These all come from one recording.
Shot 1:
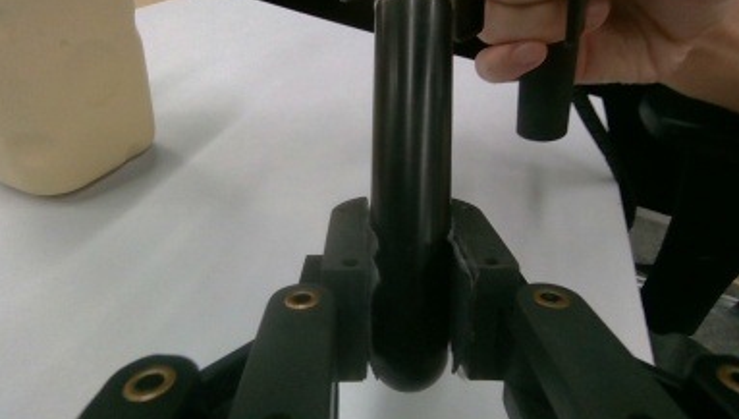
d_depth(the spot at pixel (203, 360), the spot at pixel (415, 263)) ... 8.5 centimetres.
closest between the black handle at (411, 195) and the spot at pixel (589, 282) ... The black handle at (411, 195).
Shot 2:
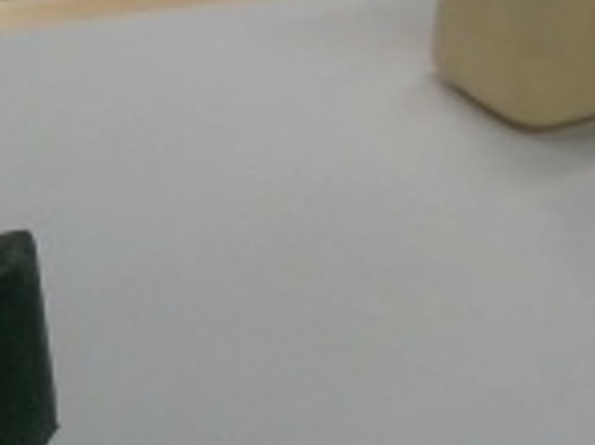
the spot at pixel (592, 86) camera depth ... 36.9 centimetres.
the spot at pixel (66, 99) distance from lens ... 37.5 centimetres.
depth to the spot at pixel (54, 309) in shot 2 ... 26.4 centimetres.
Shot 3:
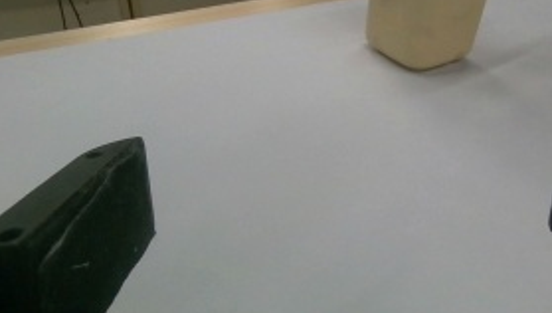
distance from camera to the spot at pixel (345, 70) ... 36.8 centimetres.
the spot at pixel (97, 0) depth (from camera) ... 138.6 centimetres.
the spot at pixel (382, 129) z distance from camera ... 30.0 centimetres.
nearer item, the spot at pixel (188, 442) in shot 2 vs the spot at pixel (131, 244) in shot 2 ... The spot at pixel (188, 442) in shot 2.
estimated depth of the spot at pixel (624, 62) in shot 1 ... 20.3 centimetres.
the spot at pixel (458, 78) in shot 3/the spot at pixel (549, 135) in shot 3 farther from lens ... The spot at pixel (458, 78) in shot 3.
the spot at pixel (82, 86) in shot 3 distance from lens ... 34.1 centimetres.
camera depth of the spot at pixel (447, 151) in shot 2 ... 36.1 centimetres.
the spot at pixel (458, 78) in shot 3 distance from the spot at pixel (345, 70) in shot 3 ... 9.9 centimetres.
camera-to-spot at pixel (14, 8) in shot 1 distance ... 15.8 centimetres.
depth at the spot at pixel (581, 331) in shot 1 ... 6.2 centimetres.
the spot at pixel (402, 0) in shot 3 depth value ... 33.6 centimetres.
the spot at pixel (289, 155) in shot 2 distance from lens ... 34.8 centimetres.
